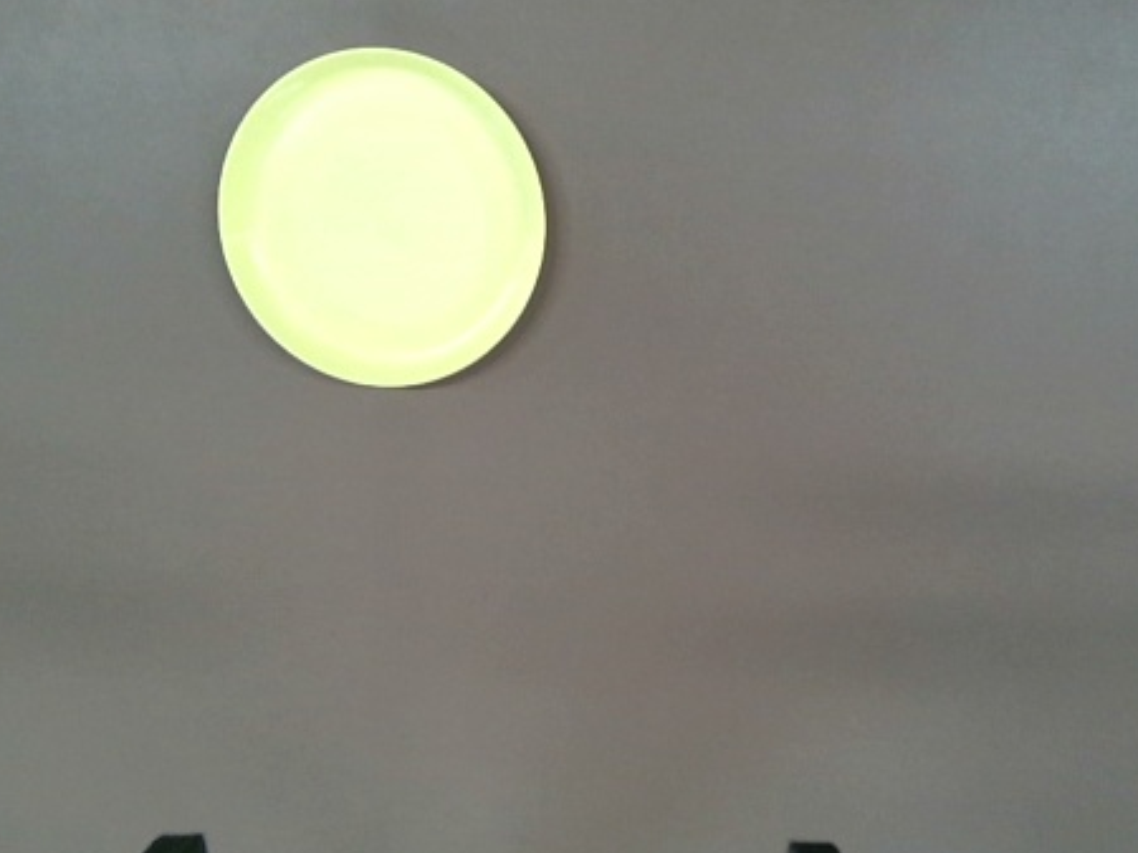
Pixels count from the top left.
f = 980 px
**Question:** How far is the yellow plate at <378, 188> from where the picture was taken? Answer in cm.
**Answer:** It's roughly 56 centimetres from the lens.

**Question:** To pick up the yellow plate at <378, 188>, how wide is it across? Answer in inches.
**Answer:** 7 inches wide.

